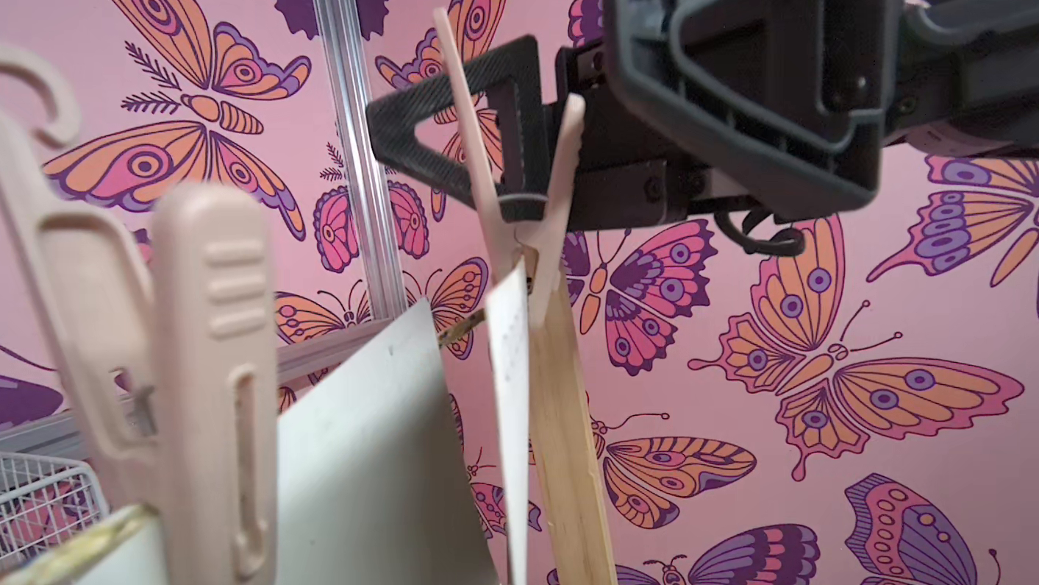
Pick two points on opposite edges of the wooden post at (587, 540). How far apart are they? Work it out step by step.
Real size ≈ 2.6 cm
Edges: (553, 547), (608, 537)
Size in the image = sqrt((608 - 553)^2 + (547 - 537)^2) = 56 px
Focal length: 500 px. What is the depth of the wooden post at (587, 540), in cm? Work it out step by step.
Distance = focal length * real size / size in the image = 500 * 2.6 / 56 = 23.2 cm
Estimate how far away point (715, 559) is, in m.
0.57
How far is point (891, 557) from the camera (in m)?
0.50
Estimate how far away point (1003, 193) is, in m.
0.41
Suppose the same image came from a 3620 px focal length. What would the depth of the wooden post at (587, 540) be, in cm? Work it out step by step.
Distance = focal length * real size / size in the image = 3620 * 2.6 / 56 = 168.1 cm
